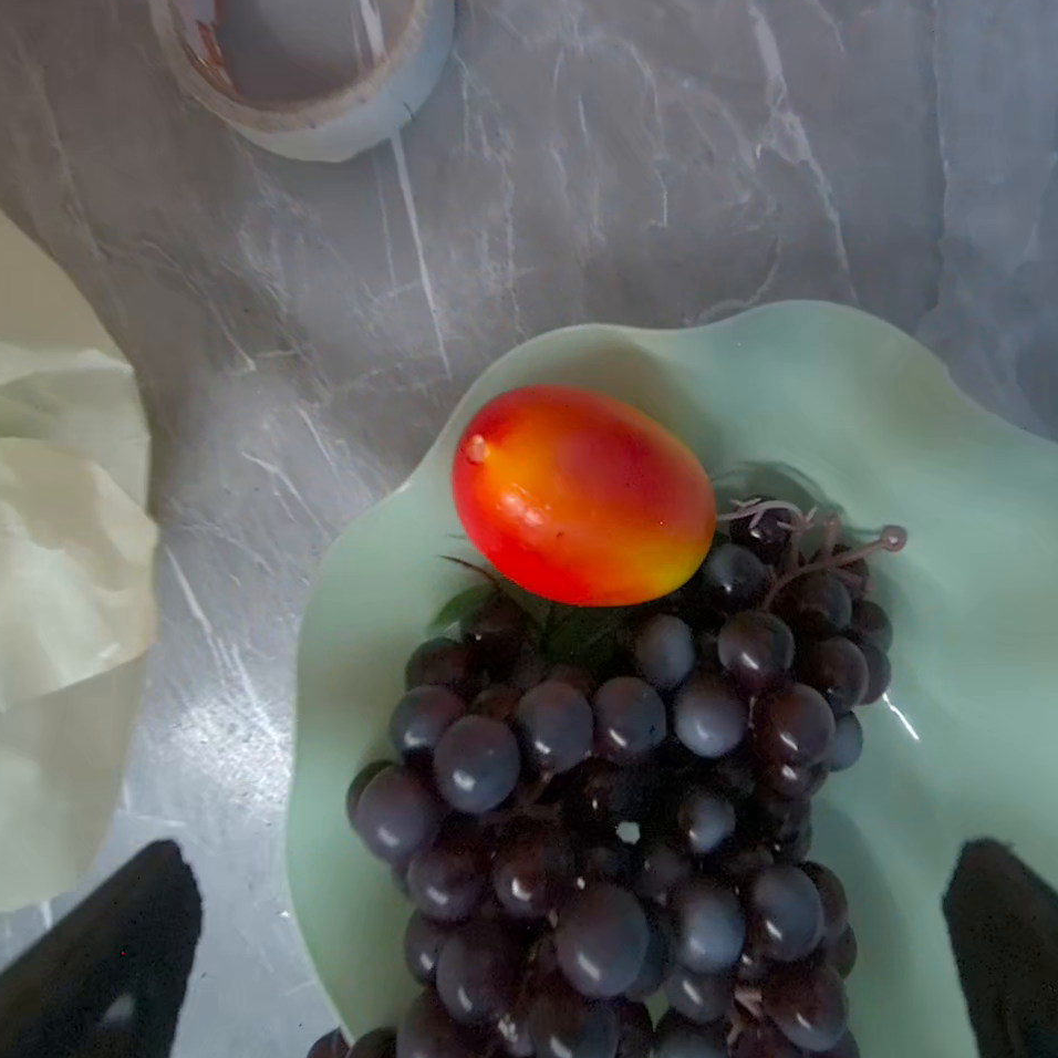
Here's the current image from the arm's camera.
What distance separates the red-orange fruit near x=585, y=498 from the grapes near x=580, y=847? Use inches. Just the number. 3.3
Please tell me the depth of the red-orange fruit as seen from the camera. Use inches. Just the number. 6.2
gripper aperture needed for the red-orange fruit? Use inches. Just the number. 1.8
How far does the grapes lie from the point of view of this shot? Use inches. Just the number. 7.1
